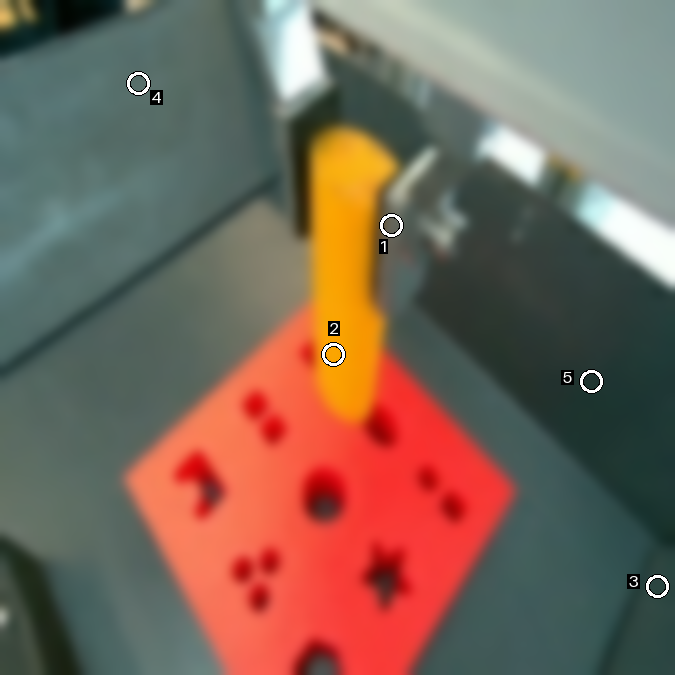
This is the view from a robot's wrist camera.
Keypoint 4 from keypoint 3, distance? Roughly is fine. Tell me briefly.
About 25 inches, straight-line.
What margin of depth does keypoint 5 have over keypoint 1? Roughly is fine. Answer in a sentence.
The gap is 10 inches.
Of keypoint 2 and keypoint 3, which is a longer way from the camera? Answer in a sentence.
Keypoint 3 sits farther back.
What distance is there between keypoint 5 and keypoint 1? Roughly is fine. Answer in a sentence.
My estimate is 13 inches.
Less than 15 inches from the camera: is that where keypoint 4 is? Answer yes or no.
no
